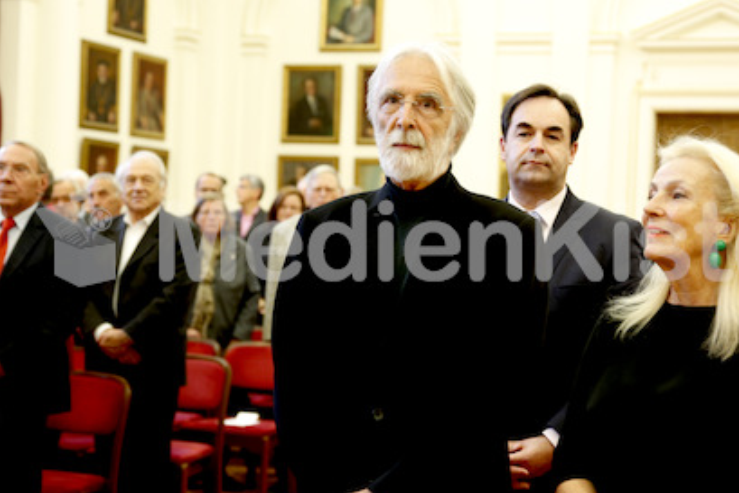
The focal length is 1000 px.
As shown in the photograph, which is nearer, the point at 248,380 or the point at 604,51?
the point at 248,380

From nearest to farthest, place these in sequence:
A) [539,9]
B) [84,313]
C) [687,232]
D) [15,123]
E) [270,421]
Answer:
1. [687,232]
2. [84,313]
3. [270,421]
4. [15,123]
5. [539,9]

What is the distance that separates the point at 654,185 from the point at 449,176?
0.52 meters

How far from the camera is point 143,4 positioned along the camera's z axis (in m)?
13.3

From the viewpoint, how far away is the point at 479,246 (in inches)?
91.9

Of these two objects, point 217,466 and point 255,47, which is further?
point 255,47

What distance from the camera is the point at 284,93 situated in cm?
1454

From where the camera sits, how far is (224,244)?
300 inches

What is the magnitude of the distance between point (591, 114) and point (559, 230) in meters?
10.1

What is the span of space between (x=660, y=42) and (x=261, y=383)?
836 cm

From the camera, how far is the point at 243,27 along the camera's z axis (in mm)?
14589

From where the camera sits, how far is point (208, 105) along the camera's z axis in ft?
47.8

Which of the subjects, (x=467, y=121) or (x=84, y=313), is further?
(x=84, y=313)

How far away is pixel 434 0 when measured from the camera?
13.8m

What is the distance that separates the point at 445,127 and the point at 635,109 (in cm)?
1112

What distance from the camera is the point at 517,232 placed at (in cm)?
236

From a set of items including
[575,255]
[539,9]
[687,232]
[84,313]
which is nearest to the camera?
[687,232]

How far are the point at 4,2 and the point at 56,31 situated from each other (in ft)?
2.00

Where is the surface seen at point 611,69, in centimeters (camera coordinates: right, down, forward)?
(316, -231, 1289)

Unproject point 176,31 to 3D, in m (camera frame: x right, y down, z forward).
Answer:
(-2.72, -3.03, 14.17)

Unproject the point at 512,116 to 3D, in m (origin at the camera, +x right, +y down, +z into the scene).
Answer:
(0.49, -0.45, 3.40)

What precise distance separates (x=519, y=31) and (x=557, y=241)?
10435 mm

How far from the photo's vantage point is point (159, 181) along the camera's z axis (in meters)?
5.55
